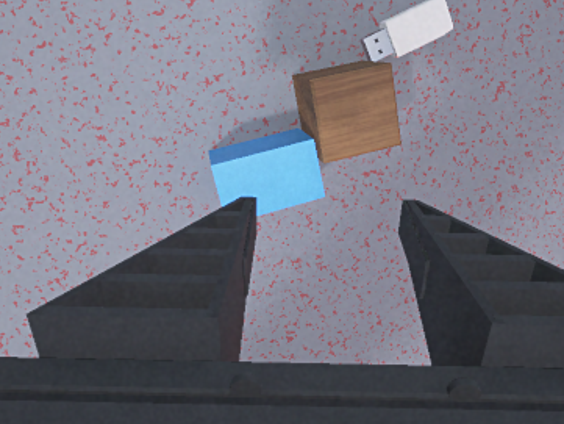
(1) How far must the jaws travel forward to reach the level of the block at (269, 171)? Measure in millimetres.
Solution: Roughly 55 mm ahead of the tips.
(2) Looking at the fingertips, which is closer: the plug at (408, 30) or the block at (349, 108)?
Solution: The answer is the block.
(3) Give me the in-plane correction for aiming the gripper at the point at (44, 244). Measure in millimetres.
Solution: You'd go 121 mm left and 50 mm down.
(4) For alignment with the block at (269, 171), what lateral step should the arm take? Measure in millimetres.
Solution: Looks like 21 mm left.
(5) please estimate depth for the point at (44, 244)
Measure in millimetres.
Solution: Depth: 201 mm.
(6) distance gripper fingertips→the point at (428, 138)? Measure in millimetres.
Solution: I estimate 119 mm.
